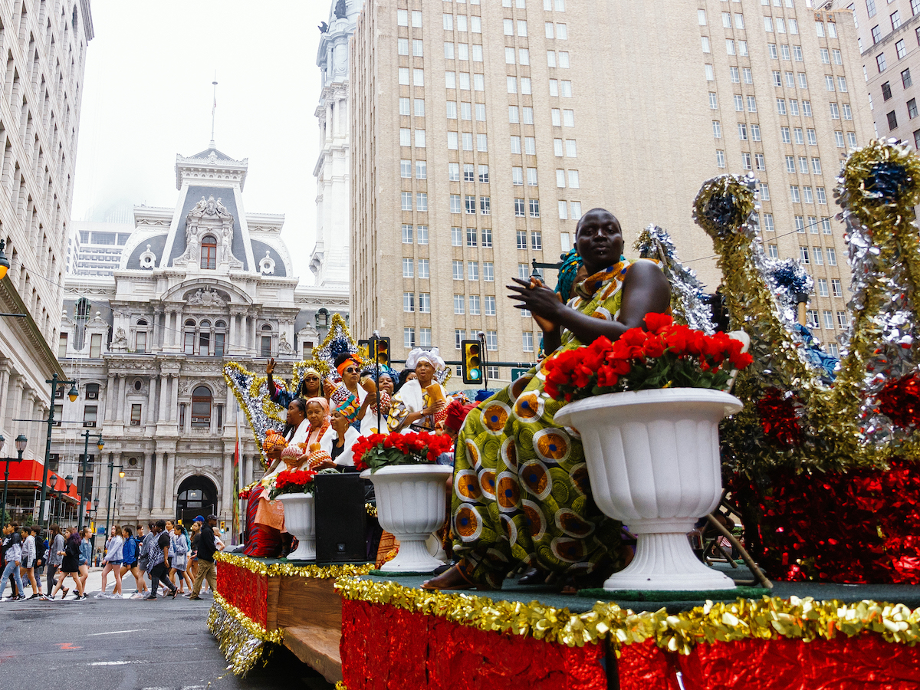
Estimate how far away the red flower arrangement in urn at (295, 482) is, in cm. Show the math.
Endpoints: (268, 494), (314, 486)
True span ~ 36.6 cm
Apparent span = sqrt((314 - 268)**2 + (494 - 486)**2) = 47 px
Focal length ~ 760 px
Depth = focal length * true span / apparent span = 760 * 36.6 / 47 = 591.8 cm
